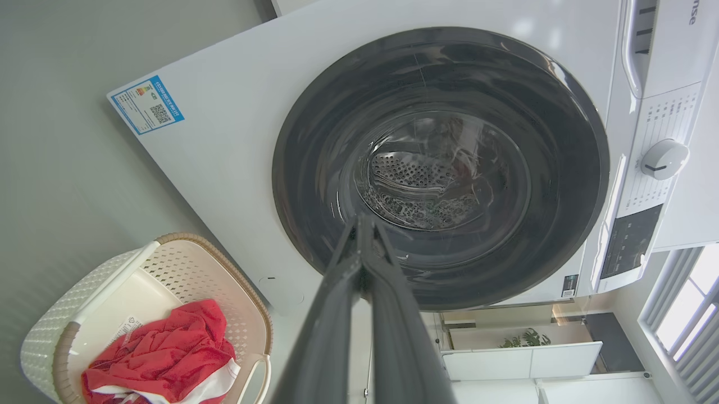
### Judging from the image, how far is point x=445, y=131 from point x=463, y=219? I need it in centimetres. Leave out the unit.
17.9

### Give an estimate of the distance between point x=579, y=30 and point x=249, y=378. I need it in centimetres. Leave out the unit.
68.7

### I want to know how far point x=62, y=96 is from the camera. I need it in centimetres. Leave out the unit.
37.2

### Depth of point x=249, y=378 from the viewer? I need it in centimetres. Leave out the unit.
47.5

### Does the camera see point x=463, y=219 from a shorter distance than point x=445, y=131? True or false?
False.

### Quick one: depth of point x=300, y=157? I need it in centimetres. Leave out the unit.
39.7

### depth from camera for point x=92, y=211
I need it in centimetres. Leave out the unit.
39.3

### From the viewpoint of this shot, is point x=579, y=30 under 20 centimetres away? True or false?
False.

